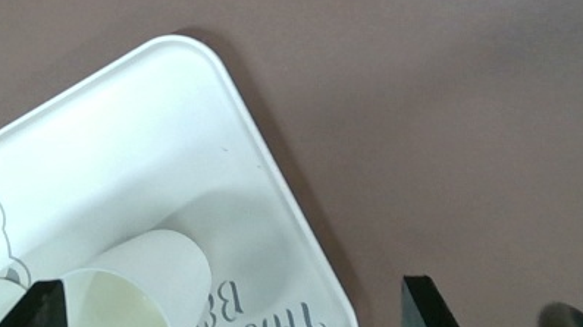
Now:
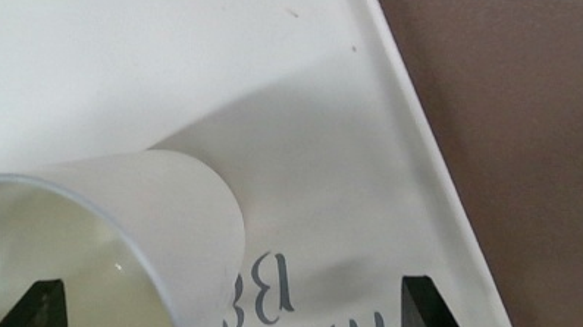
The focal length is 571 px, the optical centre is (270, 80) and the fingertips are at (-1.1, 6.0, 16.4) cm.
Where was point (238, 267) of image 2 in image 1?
[209, 290]
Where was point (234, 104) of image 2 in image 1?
[197, 200]
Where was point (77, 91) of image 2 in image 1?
[106, 197]
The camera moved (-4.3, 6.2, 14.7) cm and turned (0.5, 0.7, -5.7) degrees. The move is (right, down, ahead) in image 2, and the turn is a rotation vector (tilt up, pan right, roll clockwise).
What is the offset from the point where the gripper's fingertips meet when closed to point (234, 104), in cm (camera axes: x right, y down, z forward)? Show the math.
In image 1: (197, 200)
Lens distortion: small
Without the rotation = (197, 200) rotated by (-0.5, -0.7, 5.7) degrees = (178, 197)
Shift in y = 197 - 104 = 93 px
Pixels from centre = 197 - 80 = 117 px
Depth = (focal length * move down - pixels from centre * move ahead) / shift = (571 * 6.2 - 117 * 14.7) / 93 = (3540.2 - 1719.9) / 93 = 1820.3 / 93 = 19.6 cm
Right of the camera = (x - centre x) * depth / focal length = (234 - 270) * 19.6 / 571 = -1.2 cm
Down from the camera = (y - centre y) * depth / focal length = (104 - 80) * 19.6 / 571 = 0.8 cm
From the fingertips = (right, down, depth) - fingertips = (-1.2, 0.8, 19.6) - (-1.1, 6.0, 16.4) = (-0.1, -5.2, 3.2) cm
Is that point where the fingertips would close? no
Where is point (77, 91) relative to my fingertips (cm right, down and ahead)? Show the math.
In image 1: (106, 197)
Lens distortion: small
Without the rotation = (106, 197) rotated by (-0.5, -0.7, 5.7) degrees = (87, 185)
Shift in y = 185 - 91 = 94 px
Pixels from centre = 185 - 80 = 105 px
Depth = (focal length * move down - pixels from centre * move ahead) / shift = (571 * 6.2 - 105 * 14.7) / 94 = (3540.2 - 1543.5) / 94 = 1996.7 / 94 = 21.2 cm
Right of the camera = (x - centre x) * depth / focal length = (77 - 270) * 21.2 / 571 = -7.2 cm
Down from the camera = (y - centre y) * depth / focal length = (91 - 80) * 21.2 / 571 = 0.4 cm
From the fingertips = (right, down, depth) - fingertips = (-7.2, 0.4, 21.2) - (-1.1, 6.0, 16.4) = (-6.1, -5.6, 4.8) cm
Is that point where the fingertips would close? no
